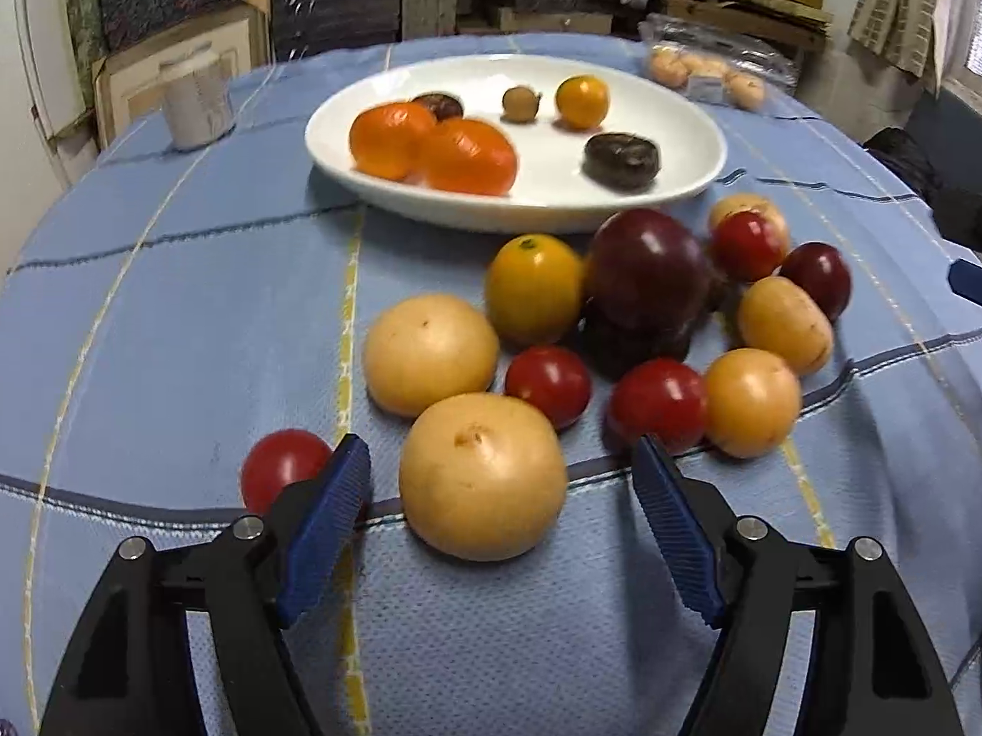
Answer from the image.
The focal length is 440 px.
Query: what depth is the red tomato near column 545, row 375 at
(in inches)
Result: about 5.1 inches
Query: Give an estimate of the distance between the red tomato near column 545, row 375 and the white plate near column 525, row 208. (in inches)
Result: about 2.6 inches
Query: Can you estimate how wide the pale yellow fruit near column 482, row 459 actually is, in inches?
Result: about 1.6 inches
